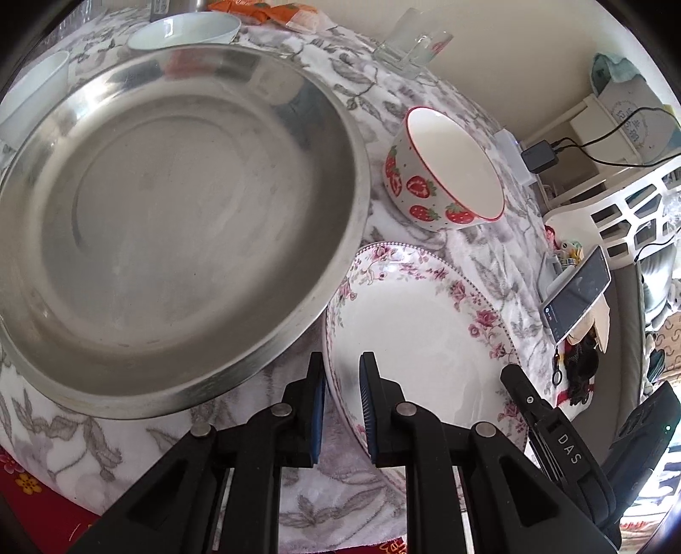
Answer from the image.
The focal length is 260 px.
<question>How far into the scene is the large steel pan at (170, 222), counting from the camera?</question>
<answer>Its depth is about 11.2cm.</answer>
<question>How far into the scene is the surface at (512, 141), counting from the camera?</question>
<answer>Its depth is about 35.1cm.</answer>
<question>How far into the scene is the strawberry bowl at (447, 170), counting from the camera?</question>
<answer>Its depth is about 23.0cm.</answer>
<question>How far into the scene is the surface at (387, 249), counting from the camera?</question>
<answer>Its depth is about 17.0cm.</answer>
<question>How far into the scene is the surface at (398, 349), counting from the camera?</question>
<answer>Its depth is about 17.1cm.</answer>
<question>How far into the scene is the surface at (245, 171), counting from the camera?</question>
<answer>Its depth is about 13.4cm.</answer>
